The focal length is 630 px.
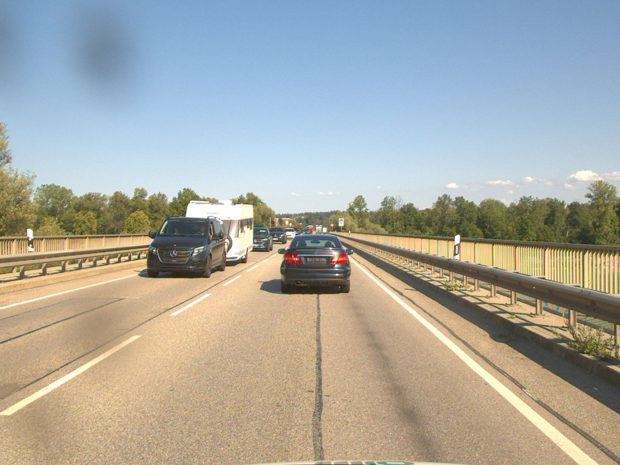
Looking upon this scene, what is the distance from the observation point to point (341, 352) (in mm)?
7551

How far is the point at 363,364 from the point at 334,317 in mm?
3736

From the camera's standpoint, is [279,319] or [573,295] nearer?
[573,295]

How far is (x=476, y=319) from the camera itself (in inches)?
402

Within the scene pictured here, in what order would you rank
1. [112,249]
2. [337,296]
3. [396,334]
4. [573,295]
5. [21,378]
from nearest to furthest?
[21,378]
[573,295]
[396,334]
[337,296]
[112,249]

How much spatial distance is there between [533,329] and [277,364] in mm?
3793

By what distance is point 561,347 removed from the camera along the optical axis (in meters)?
7.59

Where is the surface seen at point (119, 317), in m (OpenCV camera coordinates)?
(-3.23, 1.38, 10.73)

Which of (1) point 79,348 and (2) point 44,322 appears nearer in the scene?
(1) point 79,348

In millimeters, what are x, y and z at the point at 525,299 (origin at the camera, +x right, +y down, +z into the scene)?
(3905, 1156, 11236)

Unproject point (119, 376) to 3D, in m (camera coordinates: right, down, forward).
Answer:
(-1.94, 1.40, 6.46)

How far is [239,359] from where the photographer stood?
287 inches

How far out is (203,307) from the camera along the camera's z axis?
11808 millimetres

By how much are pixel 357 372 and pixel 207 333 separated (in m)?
3.10

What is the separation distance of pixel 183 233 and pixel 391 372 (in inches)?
580

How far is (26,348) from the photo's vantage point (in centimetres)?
794

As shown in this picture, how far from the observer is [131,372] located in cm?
671

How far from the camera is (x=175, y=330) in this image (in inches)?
368

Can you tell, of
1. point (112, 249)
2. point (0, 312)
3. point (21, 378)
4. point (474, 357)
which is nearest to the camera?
point (21, 378)

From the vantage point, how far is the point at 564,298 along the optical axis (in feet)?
26.4

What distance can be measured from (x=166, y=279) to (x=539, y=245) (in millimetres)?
10584

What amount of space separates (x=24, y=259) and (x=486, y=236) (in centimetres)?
1205

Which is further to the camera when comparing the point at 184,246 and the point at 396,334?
the point at 184,246
